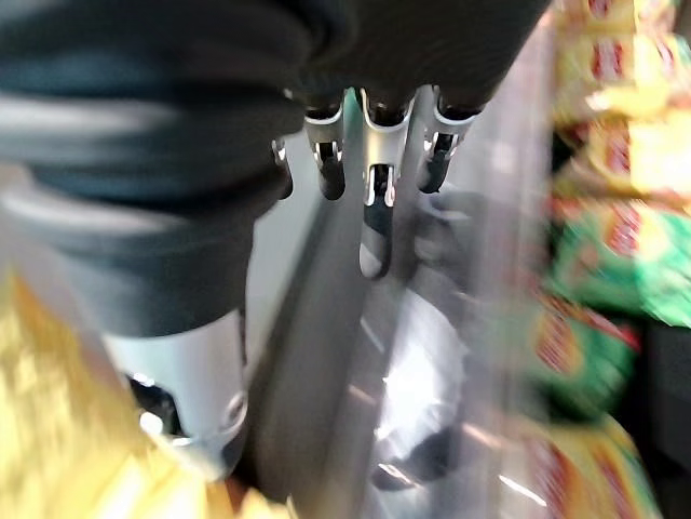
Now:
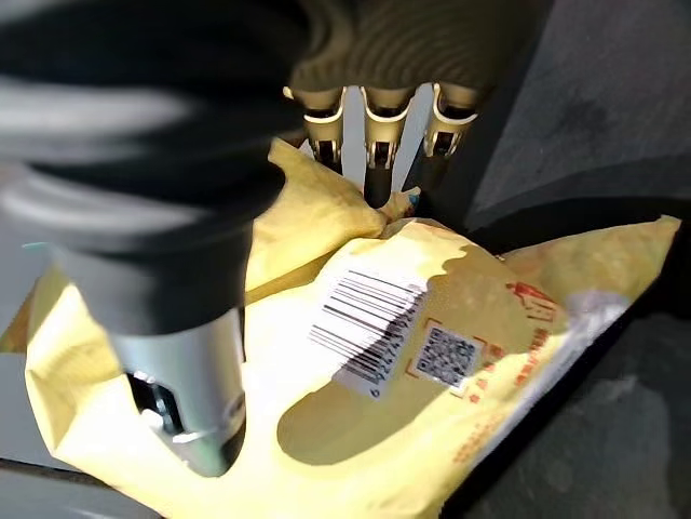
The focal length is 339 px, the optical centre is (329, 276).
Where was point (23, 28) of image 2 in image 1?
on the gripper
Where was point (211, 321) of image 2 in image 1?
on the gripper
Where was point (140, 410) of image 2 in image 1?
on the gripper
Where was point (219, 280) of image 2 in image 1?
on the gripper
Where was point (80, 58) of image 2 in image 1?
on the gripper
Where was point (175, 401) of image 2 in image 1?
on the gripper
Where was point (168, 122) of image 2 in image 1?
on the gripper
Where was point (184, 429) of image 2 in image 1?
on the gripper
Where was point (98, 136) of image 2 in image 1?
on the gripper
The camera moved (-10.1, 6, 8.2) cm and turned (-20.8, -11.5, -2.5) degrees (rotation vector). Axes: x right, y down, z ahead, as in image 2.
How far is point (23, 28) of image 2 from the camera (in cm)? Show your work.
Same point in image 1: it moves with the camera, so can't triangulate
Depth by eye ≈ 3.5 cm
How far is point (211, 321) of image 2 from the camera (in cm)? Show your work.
Same point in image 1: it moves with the camera, so can't triangulate
Depth by eye ≈ 6.7 cm
